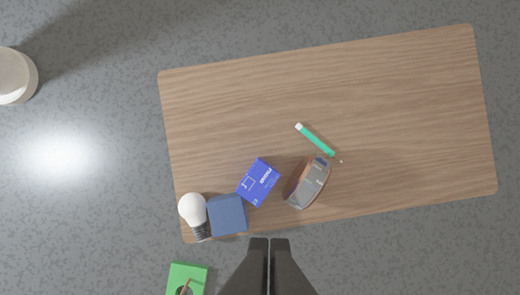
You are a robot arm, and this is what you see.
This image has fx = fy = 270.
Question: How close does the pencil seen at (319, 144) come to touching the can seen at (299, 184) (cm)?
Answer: 2.3

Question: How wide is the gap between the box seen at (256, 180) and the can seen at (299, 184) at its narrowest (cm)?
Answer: 2.5

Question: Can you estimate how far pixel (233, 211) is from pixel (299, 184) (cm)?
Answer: 10.5

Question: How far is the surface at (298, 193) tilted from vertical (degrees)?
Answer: 63

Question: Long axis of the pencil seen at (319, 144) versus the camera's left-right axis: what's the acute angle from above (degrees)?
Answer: 40

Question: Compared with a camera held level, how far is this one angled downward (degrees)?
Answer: 89

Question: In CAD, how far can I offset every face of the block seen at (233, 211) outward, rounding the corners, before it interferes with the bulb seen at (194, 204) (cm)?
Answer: 0.7

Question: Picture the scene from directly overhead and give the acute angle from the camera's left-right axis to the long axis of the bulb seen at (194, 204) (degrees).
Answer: 70

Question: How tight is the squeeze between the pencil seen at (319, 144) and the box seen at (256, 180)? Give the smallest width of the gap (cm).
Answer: 7.2

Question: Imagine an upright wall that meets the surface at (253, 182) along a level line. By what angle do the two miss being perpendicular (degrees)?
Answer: 0

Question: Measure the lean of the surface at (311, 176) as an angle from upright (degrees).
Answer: 79

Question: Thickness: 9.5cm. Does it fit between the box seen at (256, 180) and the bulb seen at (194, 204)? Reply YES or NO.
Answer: NO

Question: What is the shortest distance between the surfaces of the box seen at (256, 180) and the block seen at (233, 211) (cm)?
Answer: 0.8

